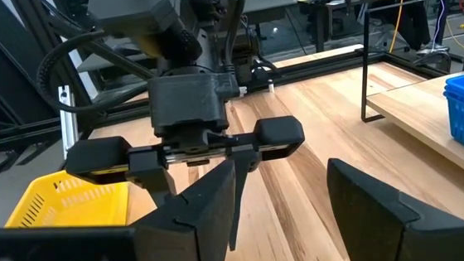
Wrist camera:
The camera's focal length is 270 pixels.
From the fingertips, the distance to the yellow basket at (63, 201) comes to 399 mm.
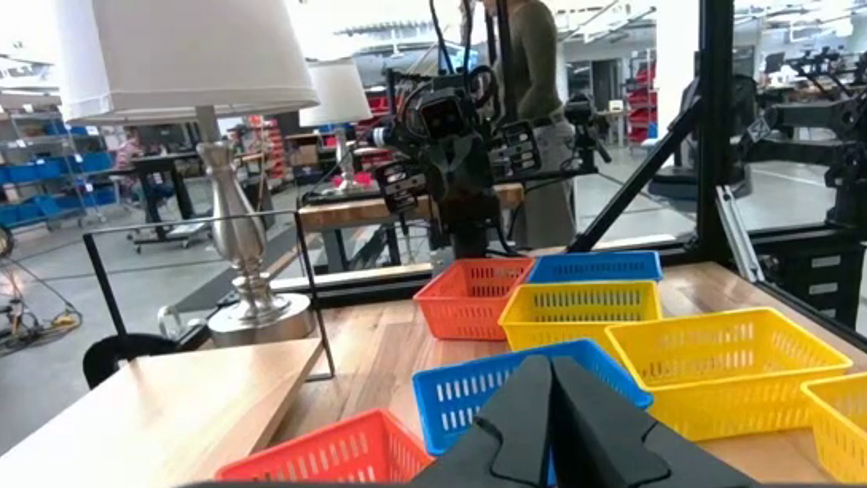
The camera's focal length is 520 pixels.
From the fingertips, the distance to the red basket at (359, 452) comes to 269 mm.
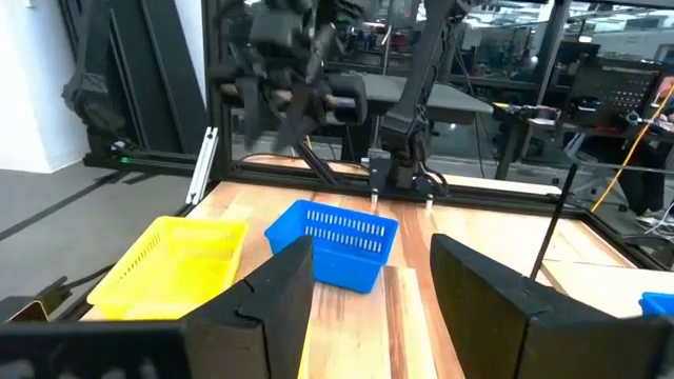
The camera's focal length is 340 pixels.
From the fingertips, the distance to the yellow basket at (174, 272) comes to 394 mm.
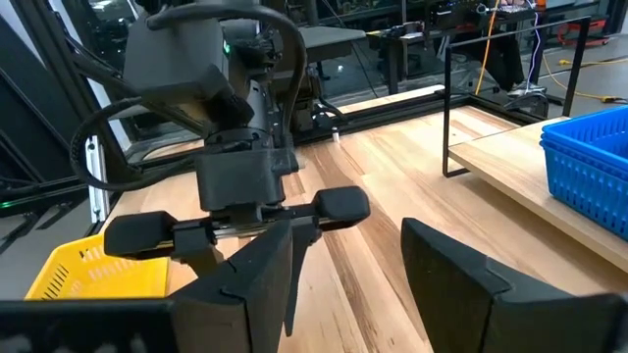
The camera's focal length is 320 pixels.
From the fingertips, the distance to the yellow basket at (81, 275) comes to 399 mm.
